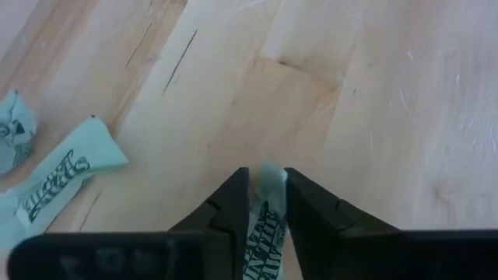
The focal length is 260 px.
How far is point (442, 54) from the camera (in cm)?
12.4
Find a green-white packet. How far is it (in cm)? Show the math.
Pixel: (87, 155)
Opposite edges: (36, 167), (66, 203)
Apparent span = √((66 - 36)² + (203 - 167)²) = 47 px
True span ≈ 2.0 cm
Depth = focal length · true span / apparent span = 260 · 2.0 / 47 = 11.1 cm
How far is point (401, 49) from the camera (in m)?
0.12
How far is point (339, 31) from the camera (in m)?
0.13
